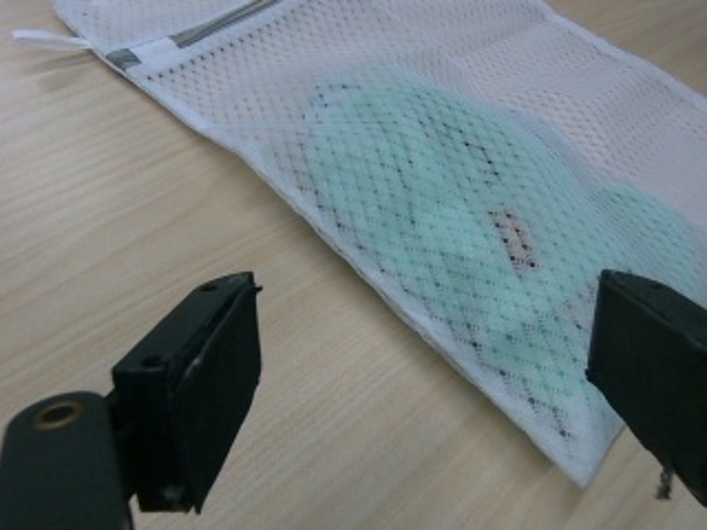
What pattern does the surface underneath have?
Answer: It has a light wood-grain pattern.
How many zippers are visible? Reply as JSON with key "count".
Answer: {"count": 1}
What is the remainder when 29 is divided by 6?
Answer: The remainder is 5.
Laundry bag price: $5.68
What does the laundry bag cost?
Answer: $5.68
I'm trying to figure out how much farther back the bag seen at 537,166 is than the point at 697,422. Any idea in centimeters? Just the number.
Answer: 16.2
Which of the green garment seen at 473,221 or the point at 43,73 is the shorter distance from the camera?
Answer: green garment seen at 473,221
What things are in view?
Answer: A white mesh bag holding something pale green, a tabletop and black gripper fingers are in view.
